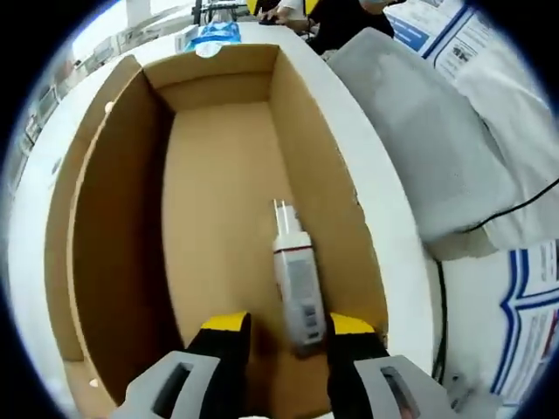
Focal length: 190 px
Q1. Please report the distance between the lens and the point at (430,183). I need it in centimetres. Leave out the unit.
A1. 19.1

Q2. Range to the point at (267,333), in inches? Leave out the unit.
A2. 5.2

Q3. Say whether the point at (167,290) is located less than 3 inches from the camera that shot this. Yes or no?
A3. no

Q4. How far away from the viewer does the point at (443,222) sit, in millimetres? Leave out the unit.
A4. 176

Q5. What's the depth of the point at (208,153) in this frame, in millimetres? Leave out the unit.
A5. 165

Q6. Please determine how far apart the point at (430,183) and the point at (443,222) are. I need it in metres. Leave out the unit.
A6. 0.055

